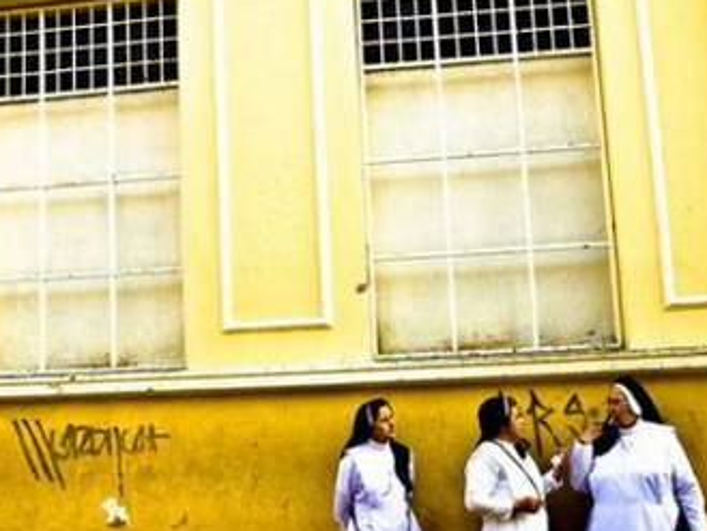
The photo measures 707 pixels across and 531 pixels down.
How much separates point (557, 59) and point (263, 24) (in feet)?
6.02

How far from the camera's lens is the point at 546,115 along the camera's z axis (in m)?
6.64

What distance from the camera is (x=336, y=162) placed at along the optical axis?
6551 millimetres

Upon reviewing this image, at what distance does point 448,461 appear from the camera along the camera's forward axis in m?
6.17

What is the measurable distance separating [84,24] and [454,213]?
9.03 feet

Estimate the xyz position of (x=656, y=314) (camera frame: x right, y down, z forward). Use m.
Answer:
(1.73, 0.28, 6.18)

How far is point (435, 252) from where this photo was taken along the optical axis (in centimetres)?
660

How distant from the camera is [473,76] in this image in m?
6.71

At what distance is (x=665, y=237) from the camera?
6.21 m

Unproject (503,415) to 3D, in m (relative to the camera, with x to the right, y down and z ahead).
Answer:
(0.79, 0.79, 5.67)

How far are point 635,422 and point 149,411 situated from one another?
281 centimetres

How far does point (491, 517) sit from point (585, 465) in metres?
0.61

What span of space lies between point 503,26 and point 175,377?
2.95m

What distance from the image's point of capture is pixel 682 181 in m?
6.28

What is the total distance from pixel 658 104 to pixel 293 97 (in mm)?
2181

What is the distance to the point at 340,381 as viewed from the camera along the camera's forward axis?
247 inches

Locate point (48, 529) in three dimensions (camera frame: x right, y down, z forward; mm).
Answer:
(-1833, 1587, 6472)

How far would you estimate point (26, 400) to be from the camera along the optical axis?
6.56 m
